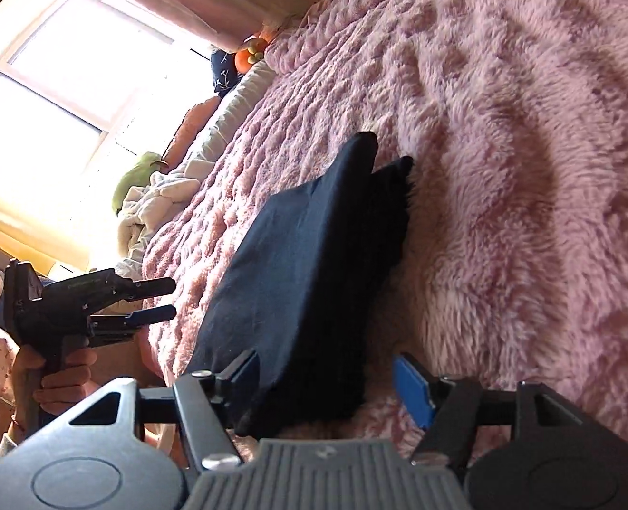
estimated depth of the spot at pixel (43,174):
1.701m.
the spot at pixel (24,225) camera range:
1.104m.
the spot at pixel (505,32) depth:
0.201m.
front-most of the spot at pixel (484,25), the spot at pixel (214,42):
The spot at pixel (484,25).
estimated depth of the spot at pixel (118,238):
1.327m.
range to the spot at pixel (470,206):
0.163m.
